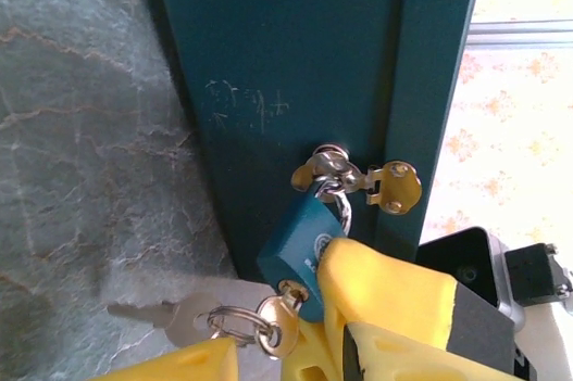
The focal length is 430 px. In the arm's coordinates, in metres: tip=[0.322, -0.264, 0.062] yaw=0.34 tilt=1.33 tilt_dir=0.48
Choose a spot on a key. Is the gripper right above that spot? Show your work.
Key: pixel (289, 302)
Where the gripper would land: (93, 315)
Offset right in the image ≈ 0.015 m
Offset up in the image ≈ 0.001 m
Image right, in the arm's axes = (cos(yaw), sin(yaw)) = (cos(0.34), sin(0.34)) = (0.943, 0.333)
Image up, in the arm's axes = (-sin(yaw), cos(yaw)) = (-0.333, 0.943)
Move = offset right × image right + offset up × image up = 0.015 × (0.943, 0.333) + 0.001 × (-0.333, 0.943) = (0.014, 0.006) m
Goal = tip + move = (0.322, -0.264) + (0.014, 0.006) = (0.336, -0.258) m
Distance to move = √(0.014² + 0.006²) = 0.015 m
Lined up (within 0.02 m)? 0.015 < 0.02, so yes
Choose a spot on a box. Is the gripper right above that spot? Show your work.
Box: pixel (300, 58)
Where the gripper would land: (93, 315)
Offset right in the image ≈ 0.036 m
Offset up in the image ≈ 0.059 m
Image right, in the arm's axes = (cos(yaw), sin(yaw)) = (cos(0.34), sin(0.34)) = (0.943, 0.333)
Image up, in the arm's axes = (-sin(yaw), cos(yaw)) = (-0.333, 0.943)
Move = offset right × image right + offset up × image up = 0.036 × (0.943, 0.333) + 0.059 × (-0.333, 0.943) = (0.014, 0.068) m
Goal = tip + move = (0.322, -0.264) + (0.014, 0.068) = (0.336, -0.196) m
Distance to move = √(0.014² + 0.068²) = 0.069 m
Lined up (within 0.02 m)? 0.069 ≥ 0.02, so no
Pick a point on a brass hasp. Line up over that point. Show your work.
Brass hasp: pixel (360, 179)
Where the gripper would land: (93, 315)
Offset right in the image ≈ 0.046 m
Offset up in the image ≈ 0.025 m
Image right, in the arm's axes = (cos(yaw), sin(yaw)) = (cos(0.34), sin(0.34)) = (0.943, 0.333)
Image up, in the arm's axes = (-sin(yaw), cos(yaw)) = (-0.333, 0.943)
Move = offset right × image right + offset up × image up = 0.046 × (0.943, 0.333) + 0.025 × (-0.333, 0.943) = (0.035, 0.039) m
Goal = tip + move = (0.322, -0.264) + (0.035, 0.039) = (0.357, -0.225) m
Distance to move = √(0.035² + 0.039²) = 0.052 m
Lined up before moving (within 0.02 m)? 0.052 ≥ 0.02, so no
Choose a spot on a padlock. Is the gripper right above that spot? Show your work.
Padlock: pixel (300, 244)
Where the gripper would land: (93, 315)
Offset right in the image ≈ 0.019 m
Offset up in the image ≈ 0.015 m
Image right, in the arm's axes = (cos(yaw), sin(yaw)) = (cos(0.34), sin(0.34)) = (0.943, 0.333)
Image up, in the arm's axes = (-sin(yaw), cos(yaw)) = (-0.333, 0.943)
Move = offset right × image right + offset up × image up = 0.019 × (0.943, 0.333) + 0.015 × (-0.333, 0.943) = (0.013, 0.020) m
Goal = tip + move = (0.322, -0.264) + (0.013, 0.020) = (0.335, -0.244) m
Distance to move = √(0.013² + 0.020²) = 0.024 m
Lined up (within 0.02 m)? 0.024 ≥ 0.02, so no
